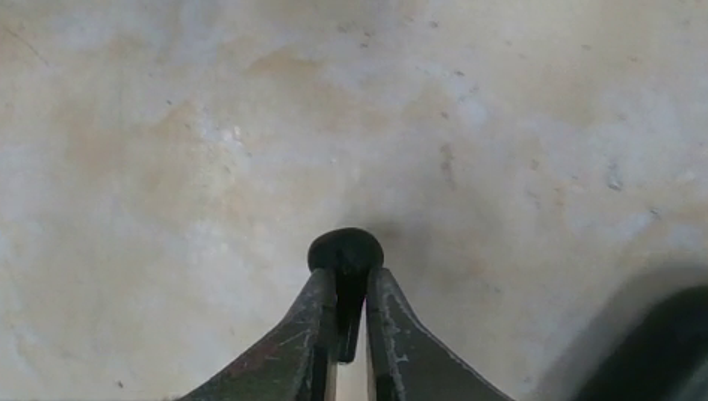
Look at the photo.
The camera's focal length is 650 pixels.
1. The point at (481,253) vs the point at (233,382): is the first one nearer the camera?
No
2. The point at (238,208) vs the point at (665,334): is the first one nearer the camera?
No
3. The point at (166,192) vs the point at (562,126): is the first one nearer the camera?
No
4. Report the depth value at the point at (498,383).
That's 15.9cm.
